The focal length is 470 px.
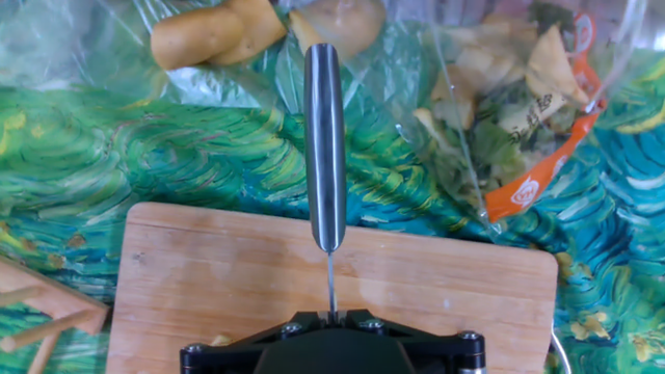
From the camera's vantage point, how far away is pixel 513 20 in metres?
0.36

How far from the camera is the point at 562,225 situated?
1.206 feet

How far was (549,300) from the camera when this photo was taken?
360 mm

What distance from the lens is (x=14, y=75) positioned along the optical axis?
365mm

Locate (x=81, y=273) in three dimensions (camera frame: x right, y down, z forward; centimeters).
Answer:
(-20.2, 6.3, 37.3)

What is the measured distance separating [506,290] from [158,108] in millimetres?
308

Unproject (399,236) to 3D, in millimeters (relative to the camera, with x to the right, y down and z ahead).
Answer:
(48, 33, 364)

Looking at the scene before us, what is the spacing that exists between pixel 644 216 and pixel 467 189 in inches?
5.80

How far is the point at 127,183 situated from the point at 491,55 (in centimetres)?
29.5

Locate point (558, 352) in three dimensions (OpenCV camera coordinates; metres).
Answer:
(0.171, 0.123, 0.364)

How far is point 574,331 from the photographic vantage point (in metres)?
0.36

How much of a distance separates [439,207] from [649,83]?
19.5 centimetres

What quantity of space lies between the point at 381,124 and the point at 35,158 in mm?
275

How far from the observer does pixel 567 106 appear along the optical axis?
12.47 inches

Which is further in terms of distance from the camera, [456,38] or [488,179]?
[456,38]

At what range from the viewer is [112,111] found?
14.67 inches

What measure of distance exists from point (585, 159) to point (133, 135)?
1.161 ft

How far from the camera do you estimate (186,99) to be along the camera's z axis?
0.38 metres

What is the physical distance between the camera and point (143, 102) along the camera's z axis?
0.38 m

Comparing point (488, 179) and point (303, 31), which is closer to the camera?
point (488, 179)
